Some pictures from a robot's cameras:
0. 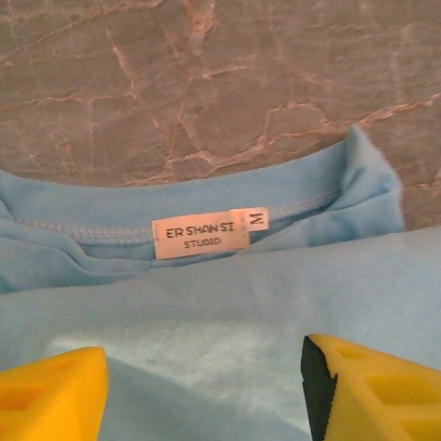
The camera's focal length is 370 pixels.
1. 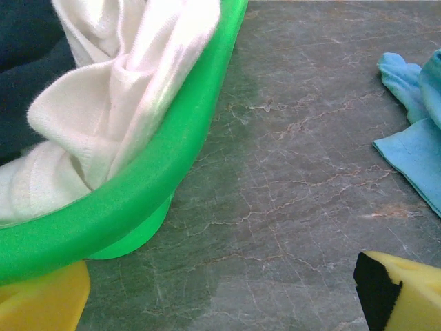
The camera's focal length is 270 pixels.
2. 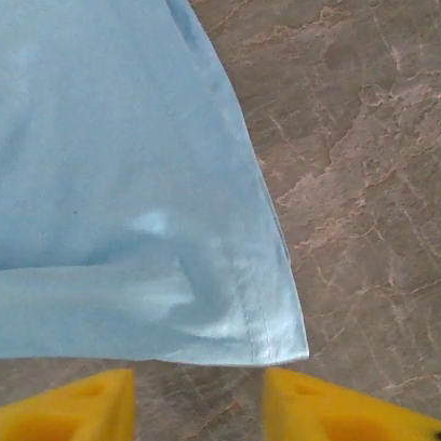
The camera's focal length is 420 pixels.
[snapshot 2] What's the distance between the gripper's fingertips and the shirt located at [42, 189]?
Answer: 0.133 metres
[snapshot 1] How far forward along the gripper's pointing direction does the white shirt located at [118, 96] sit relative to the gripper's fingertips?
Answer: 0.013 metres
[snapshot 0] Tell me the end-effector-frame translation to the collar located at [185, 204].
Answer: 0.008 metres to the left, 0.010 metres up and 0.072 metres forward
